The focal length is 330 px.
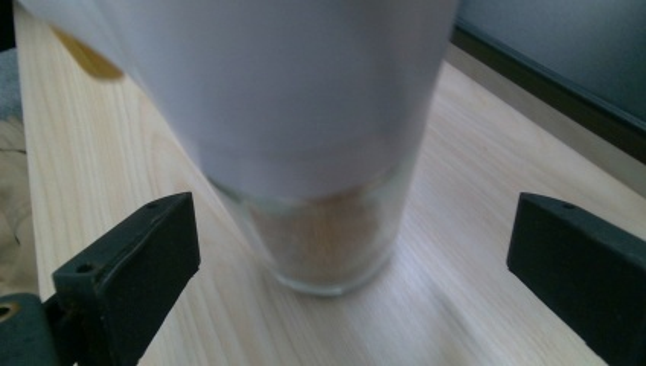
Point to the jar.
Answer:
[320,153]

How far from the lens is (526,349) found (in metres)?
0.119

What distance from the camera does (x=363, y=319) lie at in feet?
0.428

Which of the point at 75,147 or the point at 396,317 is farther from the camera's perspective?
the point at 75,147

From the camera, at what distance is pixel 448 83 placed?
19.5 cm

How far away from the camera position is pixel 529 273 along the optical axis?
9.0 centimetres

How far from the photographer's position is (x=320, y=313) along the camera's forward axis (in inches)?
5.26

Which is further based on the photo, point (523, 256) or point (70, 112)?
point (70, 112)

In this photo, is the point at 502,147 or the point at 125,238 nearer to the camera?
the point at 125,238

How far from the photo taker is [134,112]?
0.674 ft

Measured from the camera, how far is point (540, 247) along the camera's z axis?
0.085 metres

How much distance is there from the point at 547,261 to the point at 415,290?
60mm

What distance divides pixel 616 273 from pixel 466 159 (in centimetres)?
10.4

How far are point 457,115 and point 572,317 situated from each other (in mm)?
124

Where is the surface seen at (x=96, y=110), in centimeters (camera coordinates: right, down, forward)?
(-14.4, -4.6, 21.0)

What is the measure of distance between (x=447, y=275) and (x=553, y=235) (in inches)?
2.43

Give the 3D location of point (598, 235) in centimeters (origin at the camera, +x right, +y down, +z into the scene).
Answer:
(5.9, 1.1, 7.0)

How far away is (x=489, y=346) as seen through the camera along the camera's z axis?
121 millimetres
